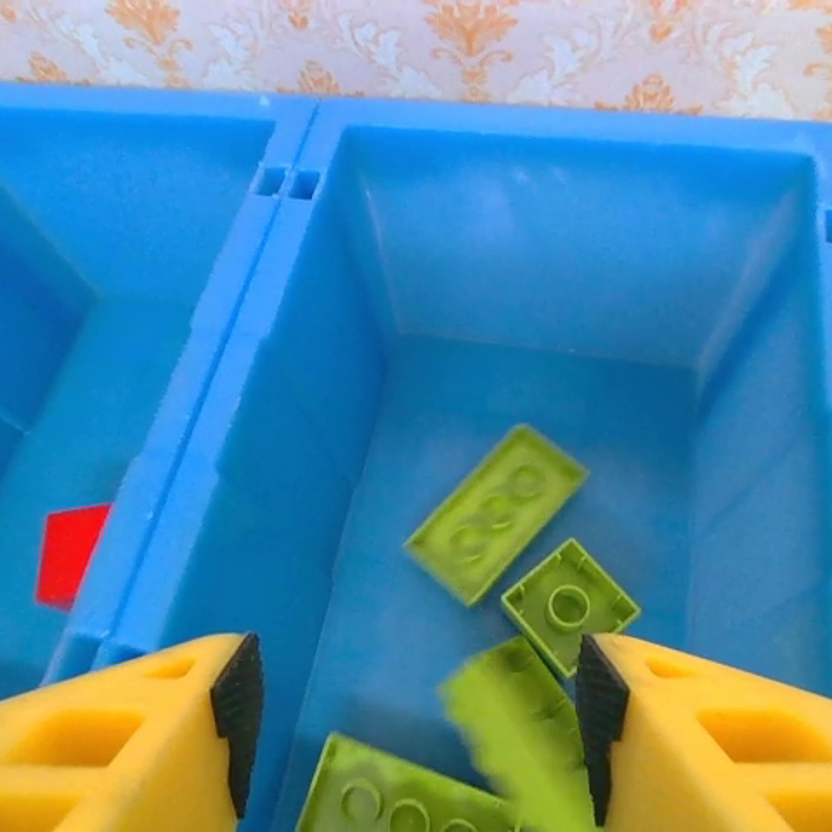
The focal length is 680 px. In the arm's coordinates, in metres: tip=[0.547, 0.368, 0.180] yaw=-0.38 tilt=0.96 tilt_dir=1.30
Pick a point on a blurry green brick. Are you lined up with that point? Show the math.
Blurry green brick: pixel (522, 737)
Where the gripper would land, going straight down: (475, 724)
Gap right in the image ≈ 0.014 m
Gap up in the image ≈ -0.004 m
Image right, in the arm's axes = (cos(yaw), sin(yaw)) = (cos(-0.38), sin(-0.38)) = (0.929, -0.371)
Image up, in the arm's axes = (-sin(yaw), cos(yaw)) = (0.371, 0.929)
Move = gap right × image right + gap up × image up = 0.014 × (0.929, -0.371) + (-0.004) × (0.371, 0.929) = (0.012, -0.009) m
New position = tip + move = (0.547, 0.368) + (0.012, -0.009) = (0.559, 0.359) m
Length of the move = √(0.012² + (-0.009)²) = 0.015 m
Lined up (within 0.02 m)? 0.015 < 0.02, so yes
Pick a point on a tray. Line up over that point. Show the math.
Tray: pixel (290, 208)
Where the gripper would land, going straight down: (475, 724)
Gap right in the image ≈ -0.041 m
Gap up in the image ≈ 0.128 m
Image right, in the arm's axes = (cos(yaw), sin(yaw)) = (cos(-0.38), sin(-0.38)) = (0.929, -0.371)
Image up, in the arm's axes = (-sin(yaw), cos(yaw)) = (0.371, 0.929)
Move = gap right × image right + gap up × image up = -0.041 × (0.929, -0.371) + 0.128 × (0.371, 0.929) = (0.009, 0.134) m
New position = tip + move = (0.547, 0.368) + (0.009, 0.134) = (0.556, 0.502) m
Length of the move = √(0.009² + 0.134²) = 0.134 m
Lined up already (within 0.02 m)? 0.134 ≥ 0.02, so no
